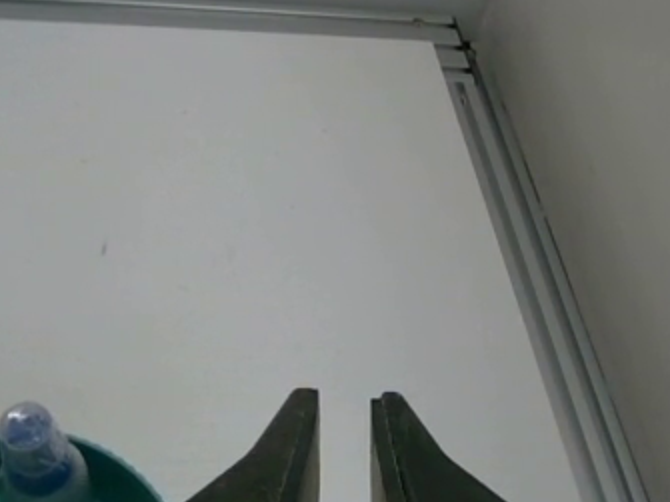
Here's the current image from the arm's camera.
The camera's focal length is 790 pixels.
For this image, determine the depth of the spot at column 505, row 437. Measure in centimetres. 47.6 centimetres
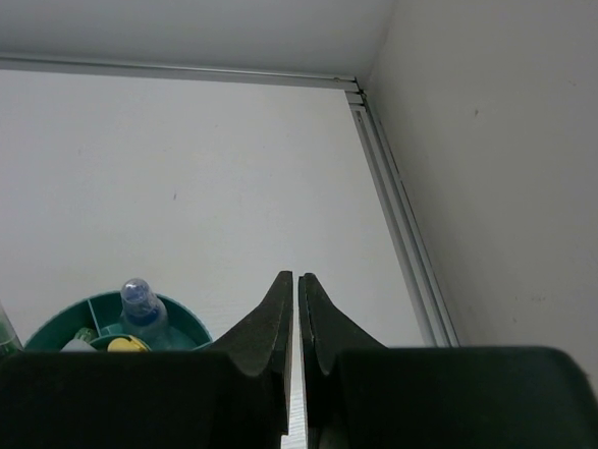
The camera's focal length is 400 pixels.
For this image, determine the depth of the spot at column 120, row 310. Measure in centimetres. 33.0 centimetres
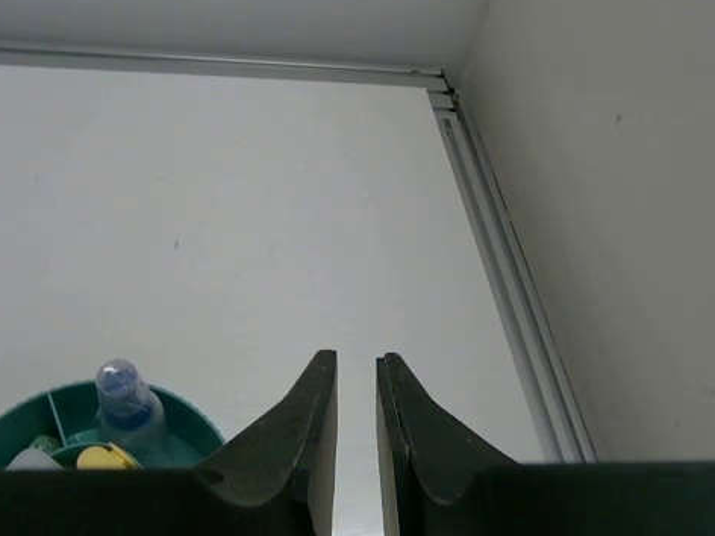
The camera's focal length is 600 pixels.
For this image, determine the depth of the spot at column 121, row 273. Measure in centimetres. 47.5 centimetres
